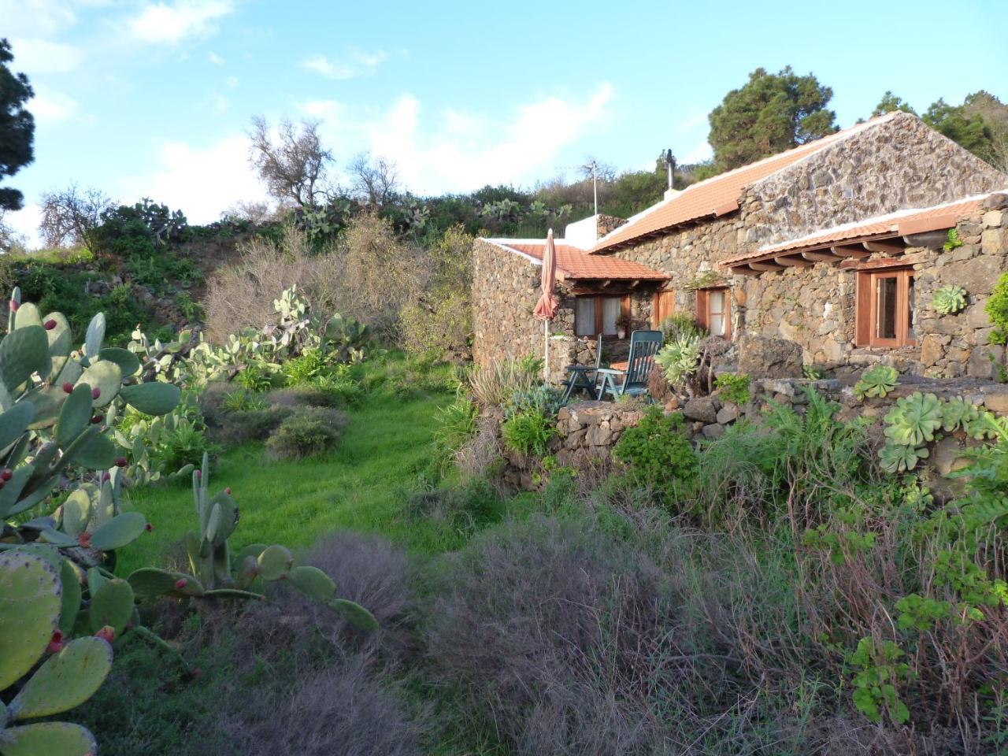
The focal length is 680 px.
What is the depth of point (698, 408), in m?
6.277
